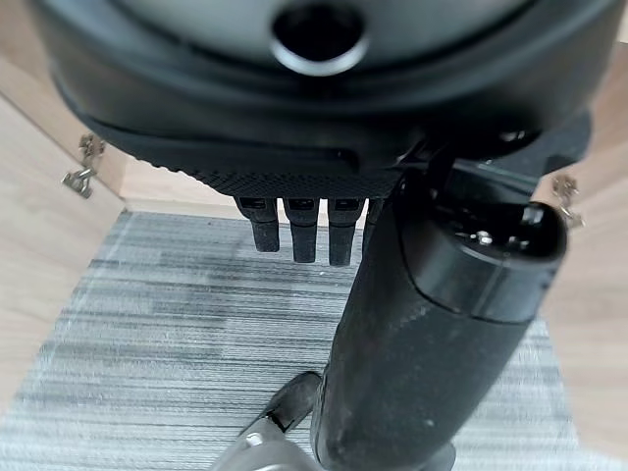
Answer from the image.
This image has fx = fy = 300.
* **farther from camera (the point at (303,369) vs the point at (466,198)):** The point at (303,369).
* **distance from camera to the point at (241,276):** 60.7 cm.
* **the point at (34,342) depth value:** 49.1 cm.
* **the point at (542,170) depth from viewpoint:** 5.7 cm.
